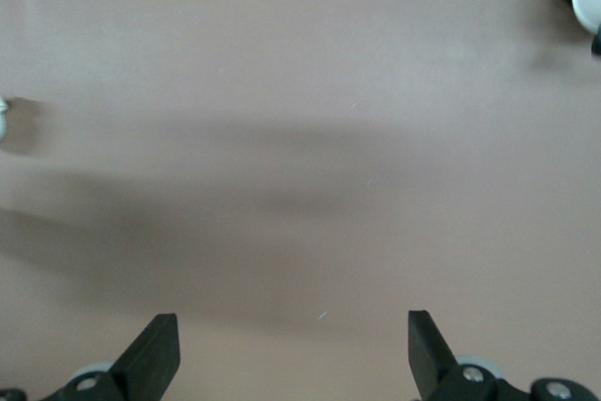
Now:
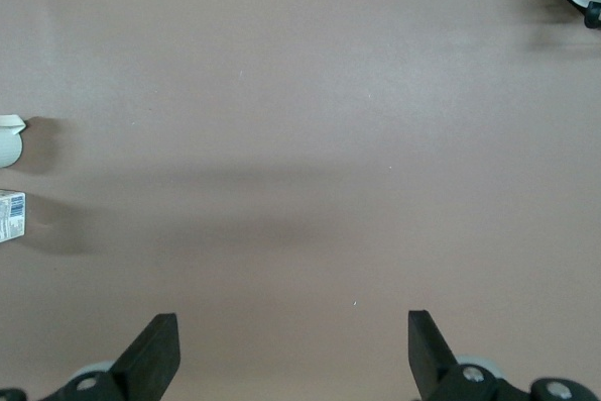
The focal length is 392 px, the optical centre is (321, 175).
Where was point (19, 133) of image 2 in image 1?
[3, 113]
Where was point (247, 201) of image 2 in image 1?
[223, 201]
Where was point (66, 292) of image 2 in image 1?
[45, 271]
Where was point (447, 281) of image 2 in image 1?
[420, 300]
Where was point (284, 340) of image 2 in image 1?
[253, 340]
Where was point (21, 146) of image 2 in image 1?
[5, 126]
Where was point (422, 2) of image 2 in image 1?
[419, 8]
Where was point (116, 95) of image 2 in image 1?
[98, 82]
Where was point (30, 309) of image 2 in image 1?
[12, 283]
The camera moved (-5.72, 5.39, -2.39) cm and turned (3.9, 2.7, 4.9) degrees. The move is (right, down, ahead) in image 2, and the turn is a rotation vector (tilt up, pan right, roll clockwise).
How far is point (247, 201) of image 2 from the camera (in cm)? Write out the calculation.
In image 1: (223, 201)
Lens distortion: small
Corrected for the turn = (223, 201) rotated by (-3.9, -2.7, -4.9) degrees = (206, 238)
Parallax in x = 206 − 247 = -41 px
Pixels from centre = 206 − 321 = -115 px
Depth = (focal length × move right − pixels from centre × move ahead) / parallax = (392 × (-5.72) − (-115) × (-2.39)) / (-41) = (-2242.24 − 274.85) / (-41) = -2517.09 / (-41) = 61.4 cm
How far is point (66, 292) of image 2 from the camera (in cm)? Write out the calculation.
In image 1: (45, 271)
Lens distortion: small
Corrected for the turn = (45, 271) rotated by (-3.9, -2.7, -4.9) degrees = (21, 329)
Parallax in x = 21 − 66 = -45 px
Pixels from centre = 21 − 321 = -300 px
Depth = (focal length × move right − pixels from centre × move ahead) / parallax = (392 × (-5.72) − (-300) × (-2.39)) / (-45) = (-2242.24 − 717) / (-45) = -2959.24 / (-45) = 65.8 cm
